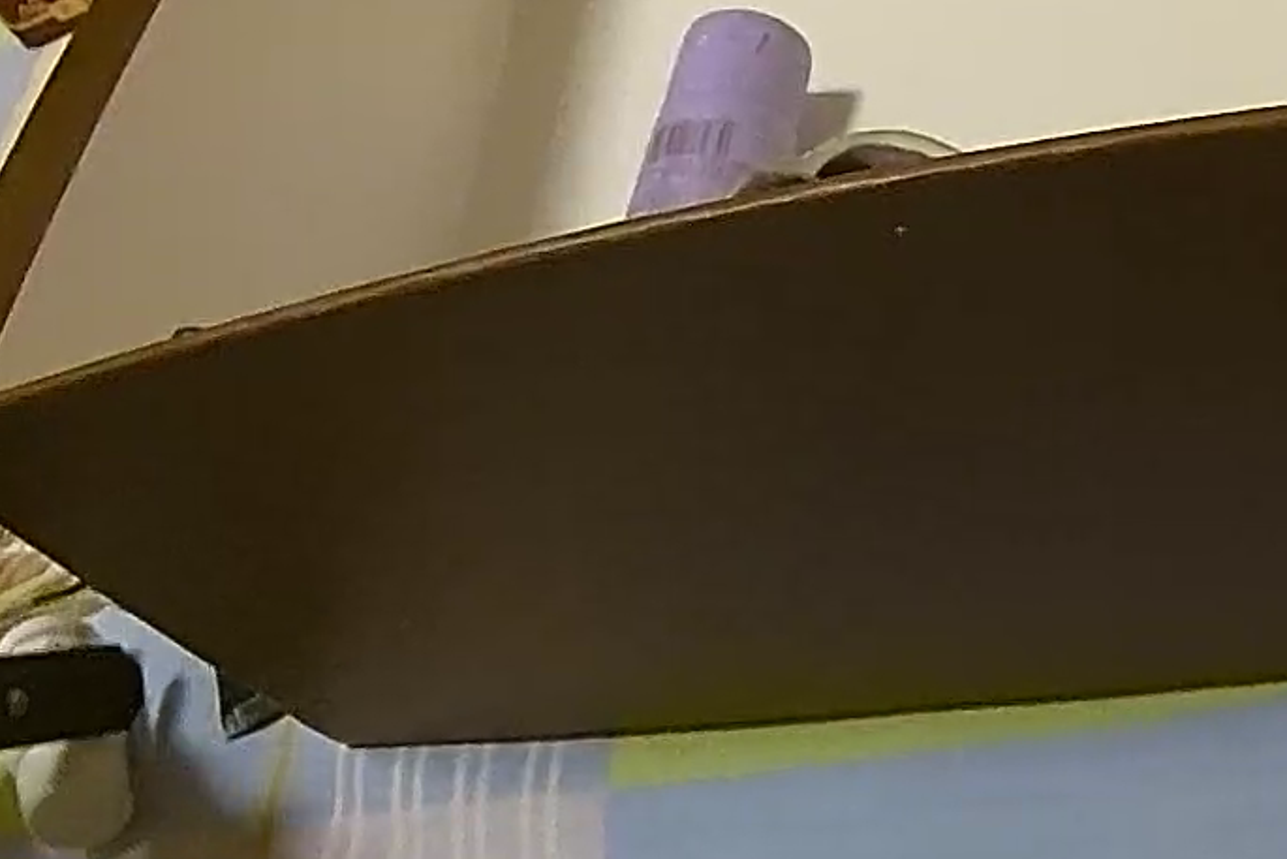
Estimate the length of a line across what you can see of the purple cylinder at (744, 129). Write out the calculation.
True span ≈ 3.0 cm
Endpoints: (662, 103), (802, 148)
Apparent span = √((802 - 662)² + (148 - 103)²) = 147 px
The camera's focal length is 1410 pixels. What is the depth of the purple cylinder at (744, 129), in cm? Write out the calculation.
Depth = focal length · true span / apparent span = 1410 · 3.0 / 147 = 28.8 cm
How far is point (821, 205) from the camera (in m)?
0.121
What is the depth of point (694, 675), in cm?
21.8
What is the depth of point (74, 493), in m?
0.175
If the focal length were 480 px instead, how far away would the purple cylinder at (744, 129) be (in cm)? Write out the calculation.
Depth = focal length · true span / apparent span = 480 · 3.0 / 147 = 9.8 cm
